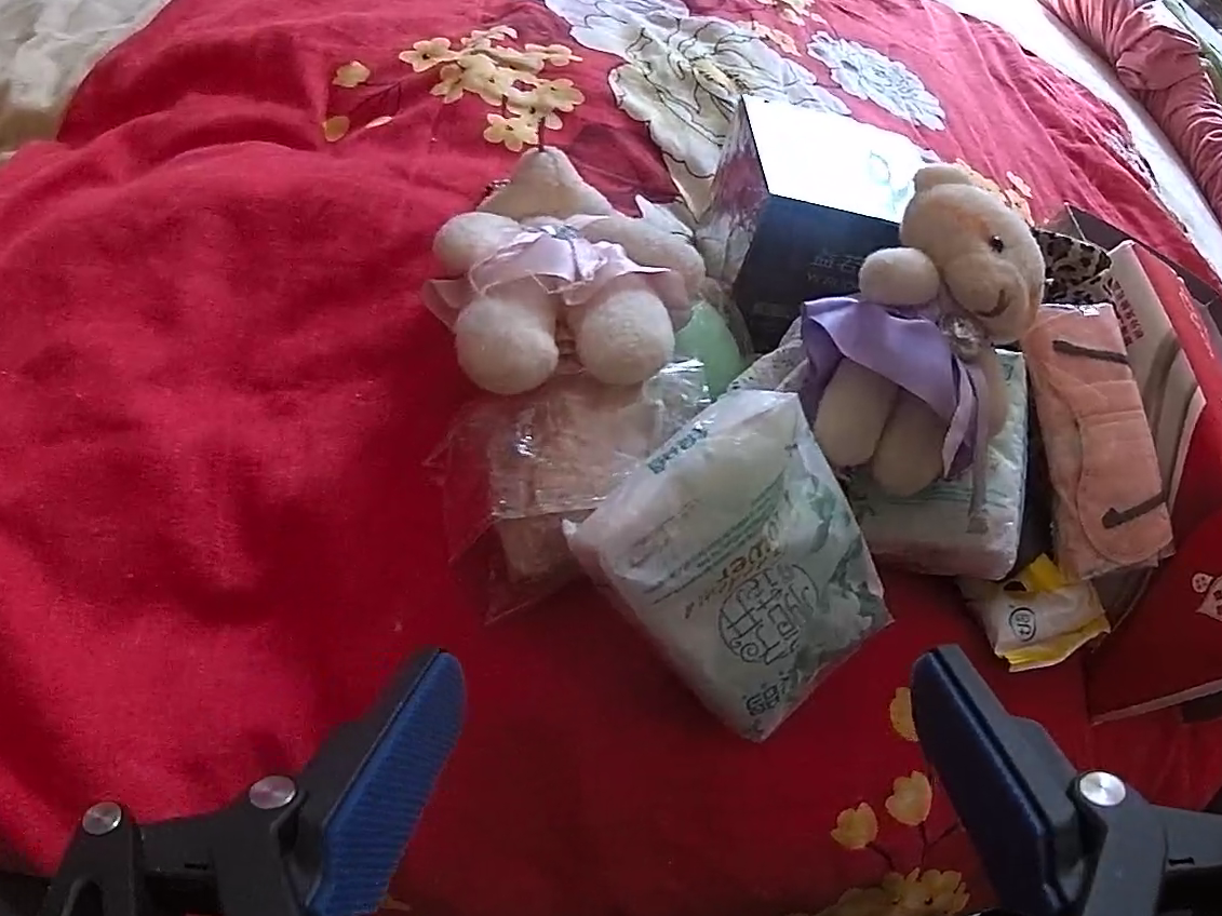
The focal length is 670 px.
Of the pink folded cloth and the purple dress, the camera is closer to the purple dress.
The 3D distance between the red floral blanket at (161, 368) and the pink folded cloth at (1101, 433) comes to 30 centimeters.
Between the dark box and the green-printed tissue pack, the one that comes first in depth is the green-printed tissue pack.
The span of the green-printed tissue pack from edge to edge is 6 centimeters.
